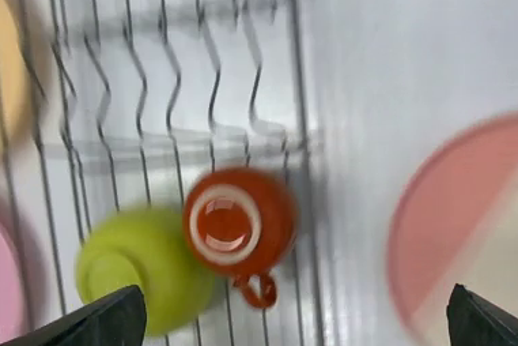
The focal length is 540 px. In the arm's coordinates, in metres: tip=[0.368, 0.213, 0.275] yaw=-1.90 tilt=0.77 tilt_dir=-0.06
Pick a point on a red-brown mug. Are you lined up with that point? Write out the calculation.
Red-brown mug: at (239, 210)
Going straight down, the gripper lands at: (398, 212)
Offset right in the image ≈ -0.093 m
Offset up in the image ≈ 0.007 m
Image right, in the arm's axes = (cos(yaw), sin(yaw)) = (cos(-1.90), sin(-1.90)) = (-0.323, -0.946)
Image up, in the arm's axes = (-sin(yaw), cos(yaw)) = (0.946, -0.323)
Move = offset right × image right + offset up × image up = -0.093 × (-0.323, -0.946) + 0.007 × (0.946, -0.323) = (0.037, 0.086) m
Target = tip + move = (0.368, 0.213) + (0.037, 0.086) = (0.405, 0.299) m
Length of the move = √(0.037² + 0.086²) = 0.094 m
Lined up (within 0.02 m)? 0.094 ≥ 0.02, so no
